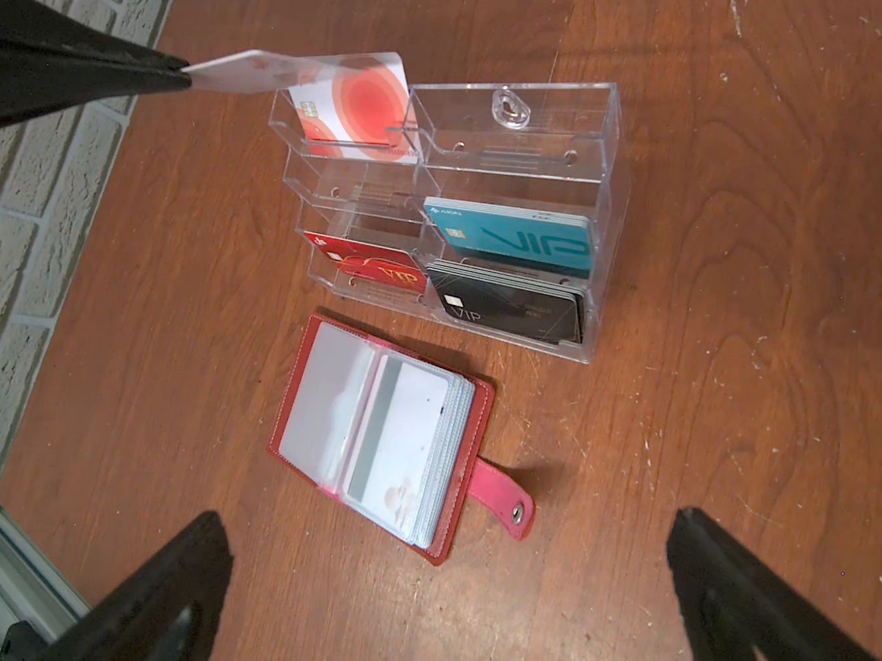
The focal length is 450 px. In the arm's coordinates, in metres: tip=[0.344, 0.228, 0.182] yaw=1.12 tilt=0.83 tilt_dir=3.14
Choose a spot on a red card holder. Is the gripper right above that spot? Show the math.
Red card holder: pixel (480, 481)
Where the gripper would land: (579, 456)
Offset right in the image ≈ -0.058 m
Offset up in the image ≈ -0.015 m
Image right, in the arm's axes = (cos(yaw), sin(yaw)) = (cos(1.12), sin(1.12)) = (0.436, 0.900)
Image up, in the arm's axes = (-sin(yaw), cos(yaw)) = (-0.900, 0.436)
Move = offset right · image right + offset up · image up = -0.058 · (0.436, 0.900) + (-0.015) · (-0.900, 0.436) = (-0.012, -0.059) m
New position = tip + move = (0.344, 0.228) + (-0.012, -0.059) = (0.332, 0.169) m
Length of the move = √((-0.012)² + (-0.059)²) = 0.060 m
Lined up (within 0.02 m)? 0.060 ≥ 0.02, so no
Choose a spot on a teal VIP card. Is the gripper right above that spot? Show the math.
Teal VIP card: pixel (515, 235)
Where the gripper would land: (579, 456)
Offset right in the image ≈ -0.014 m
Offset up in the image ≈ 0.104 m
Image right, in the arm's axes = (cos(yaw), sin(yaw)) = (cos(1.12), sin(1.12)) = (0.436, 0.900)
Image up, in the arm's axes = (-sin(yaw), cos(yaw)) = (-0.900, 0.436)
Move = offset right · image right + offset up · image up = -0.014 · (0.436, 0.900) + 0.104 · (-0.900, 0.436) = (-0.100, 0.033) m
New position = tip + move = (0.344, 0.228) + (-0.100, 0.033) = (0.244, 0.261) m
Length of the move = √((-0.100)² + 0.033²) = 0.105 m
Lined up (within 0.02 m)? 0.105 ≥ 0.02, so no
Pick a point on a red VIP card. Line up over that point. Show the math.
Red VIP card: pixel (378, 263)
Where the gripper would land: (579, 456)
Offset right in the image ≈ -0.115 m
Offset up in the image ≈ 0.112 m
Image right, in the arm's axes = (cos(yaw), sin(yaw)) = (cos(1.12), sin(1.12)) = (0.436, 0.900)
Image up, in the arm's axes = (-sin(yaw), cos(yaw)) = (-0.900, 0.436)
Move = offset right · image right + offset up · image up = -0.115 · (0.436, 0.900) + 0.112 · (-0.900, 0.436) = (-0.151, -0.055) m
New position = tip + move = (0.344, 0.228) + (-0.151, -0.055) = (0.193, 0.173) m
Length of the move = √((-0.151)² + (-0.055)²) = 0.161 m
Lined up before moving (within 0.02 m)? 0.161 ≥ 0.02, so no
